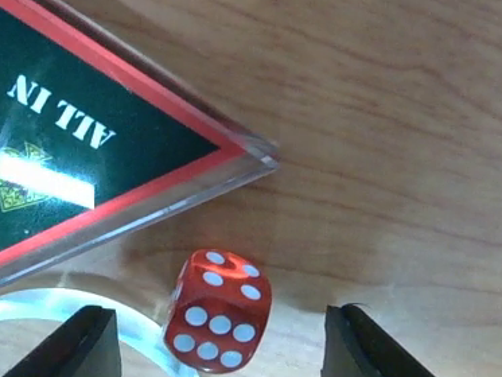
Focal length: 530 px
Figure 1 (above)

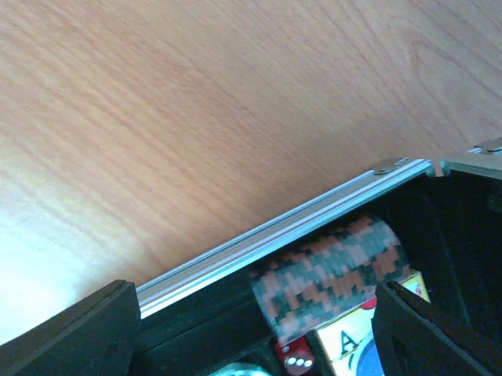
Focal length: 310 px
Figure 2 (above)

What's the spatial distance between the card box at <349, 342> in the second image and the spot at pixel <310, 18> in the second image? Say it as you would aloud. Seventeen centimetres.
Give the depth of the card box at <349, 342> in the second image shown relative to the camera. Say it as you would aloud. Sixteen centimetres.
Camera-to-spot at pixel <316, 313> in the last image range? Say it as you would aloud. Fourteen centimetres.
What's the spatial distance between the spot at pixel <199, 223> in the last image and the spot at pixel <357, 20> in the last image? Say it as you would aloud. Fourteen centimetres.
